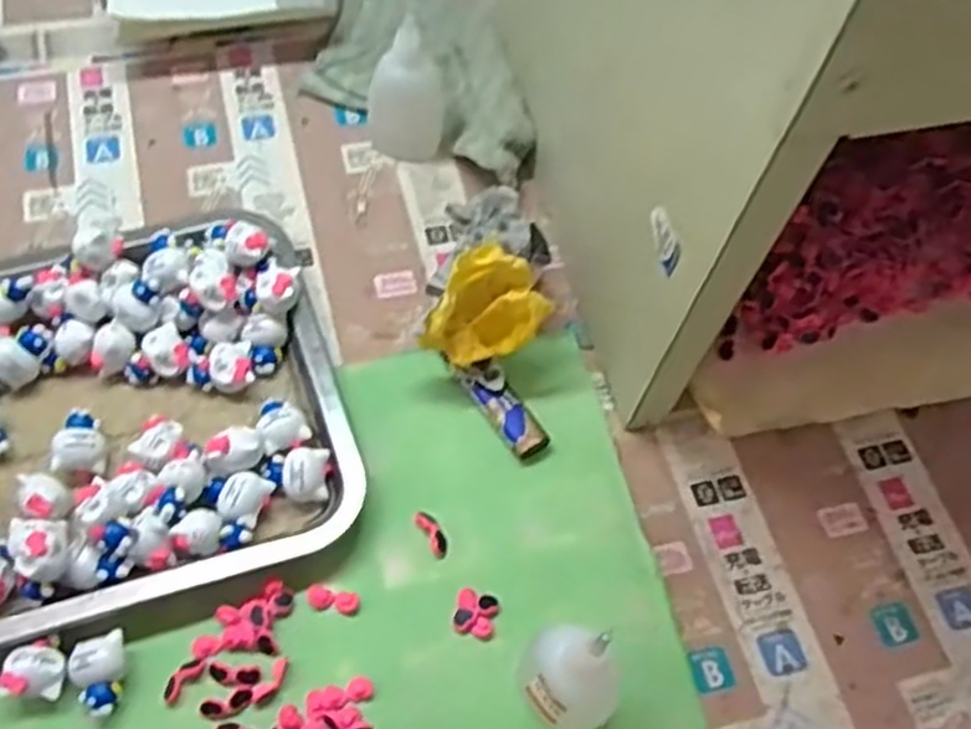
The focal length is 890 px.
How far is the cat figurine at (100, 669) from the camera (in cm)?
39.2
